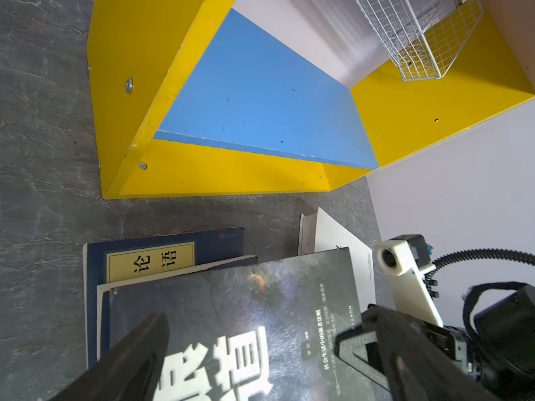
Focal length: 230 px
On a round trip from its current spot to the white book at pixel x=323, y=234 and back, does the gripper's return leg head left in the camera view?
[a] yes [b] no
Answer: [a]
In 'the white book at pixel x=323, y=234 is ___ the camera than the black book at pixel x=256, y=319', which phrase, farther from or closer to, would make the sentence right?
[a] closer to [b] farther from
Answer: [b]
